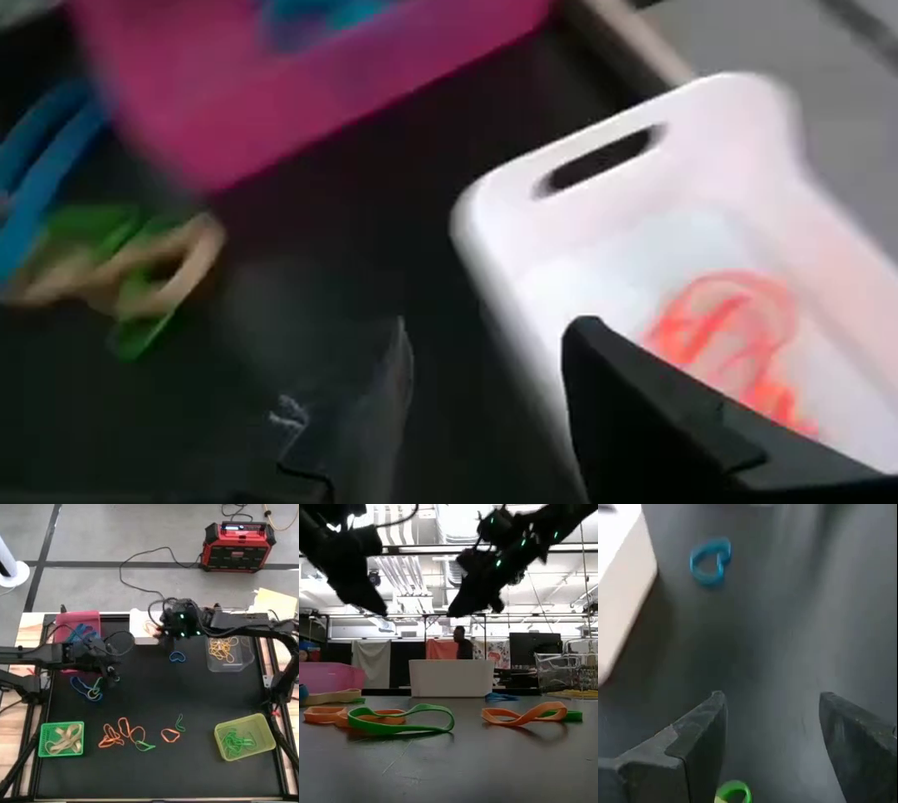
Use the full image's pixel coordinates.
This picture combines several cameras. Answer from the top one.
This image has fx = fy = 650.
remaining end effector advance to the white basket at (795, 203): 14.8cm
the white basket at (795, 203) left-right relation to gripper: Right
